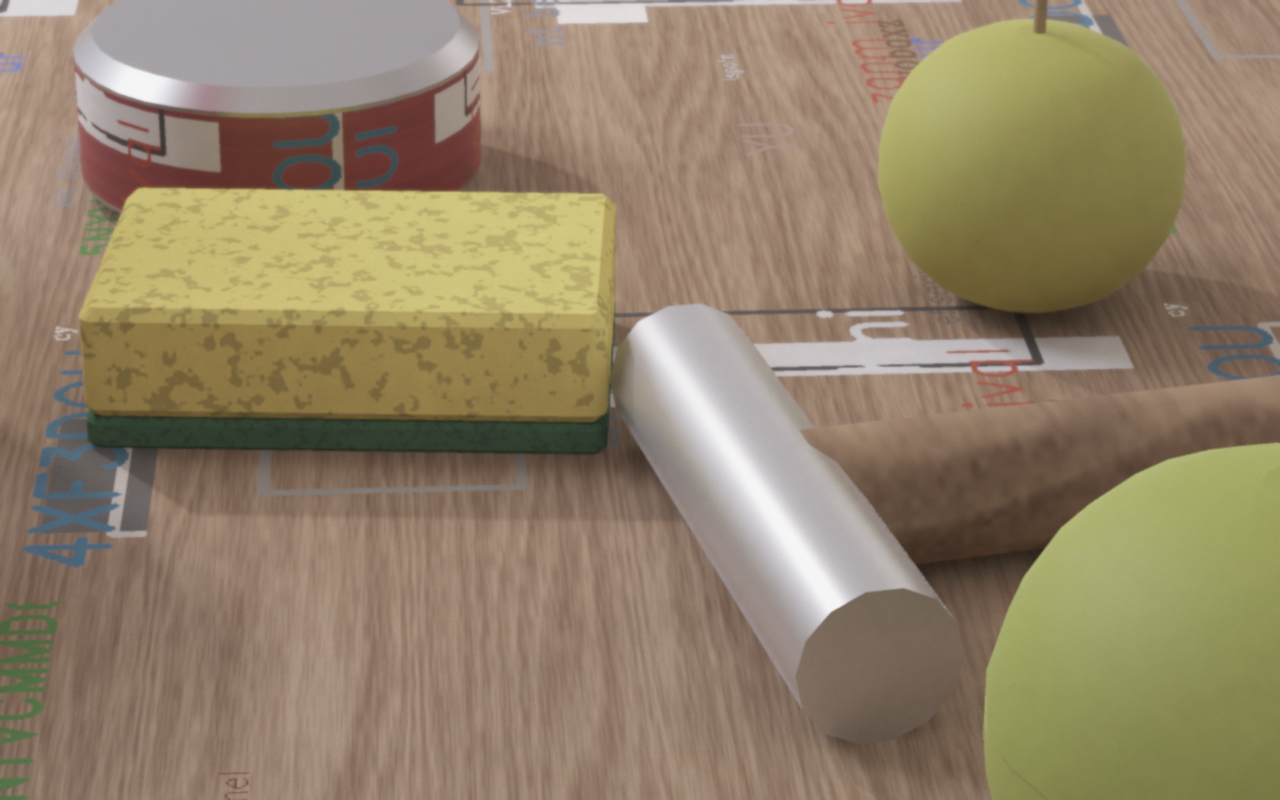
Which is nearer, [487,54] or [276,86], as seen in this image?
[276,86]

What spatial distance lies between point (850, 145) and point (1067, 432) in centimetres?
19.8

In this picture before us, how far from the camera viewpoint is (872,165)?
74.6 centimetres

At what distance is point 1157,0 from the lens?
0.849m

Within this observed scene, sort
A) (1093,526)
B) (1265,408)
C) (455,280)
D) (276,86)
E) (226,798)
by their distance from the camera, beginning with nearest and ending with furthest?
(1093,526)
(226,798)
(1265,408)
(455,280)
(276,86)

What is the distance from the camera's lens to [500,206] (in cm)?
65.1

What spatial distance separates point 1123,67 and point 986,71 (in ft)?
0.088

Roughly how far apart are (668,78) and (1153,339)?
6.81 inches

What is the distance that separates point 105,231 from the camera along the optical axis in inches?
27.93

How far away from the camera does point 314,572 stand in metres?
0.575

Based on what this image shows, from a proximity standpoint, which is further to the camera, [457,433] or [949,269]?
[949,269]

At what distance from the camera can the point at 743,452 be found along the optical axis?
56.0 cm

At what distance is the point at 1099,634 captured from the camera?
43.4cm

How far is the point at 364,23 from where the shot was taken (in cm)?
72.2

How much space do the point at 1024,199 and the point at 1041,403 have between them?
7.5 centimetres

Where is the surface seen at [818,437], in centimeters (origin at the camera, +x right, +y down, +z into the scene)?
(2.9, 0.6, 56.5)

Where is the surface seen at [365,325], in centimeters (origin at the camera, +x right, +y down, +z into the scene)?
(-4.8, -1.3, 60.5)

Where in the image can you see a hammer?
(875, 488)
